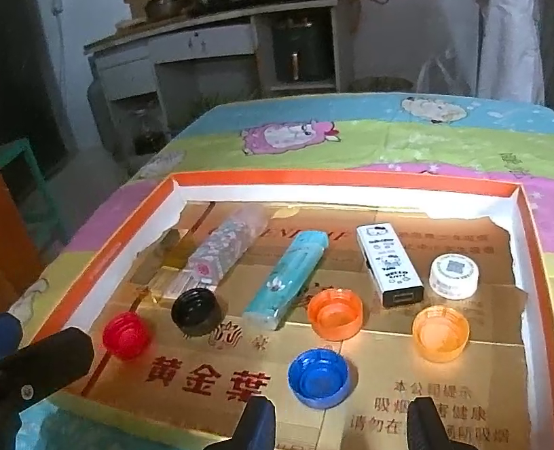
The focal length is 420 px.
**Question:** Camera distance of the spot at column 400, row 389? [centimetres] Round it. Answer in JSON.
**Answer:** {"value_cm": 19}

**Question:** Does the spot at column 297, row 5 appear closer to the camera than the spot at column 213, row 281 in this picture? Answer in JSON.
**Answer:** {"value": false}

**Question:** how much farther is the spot at column 85, row 186 compared to the spot at column 265, row 119
[centimetres] Round it. Answer in JSON.
**Answer:** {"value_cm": 164}

**Question:** the spot at column 165, row 150 further from lens than the spot at column 438, row 11
Answer in JSON.
**Answer:** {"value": false}

**Question:** The spot at column 85, row 186 to the spot at column 213, row 281, how far? [centimetres] Round it. Answer in JSON.
**Answer:** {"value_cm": 222}

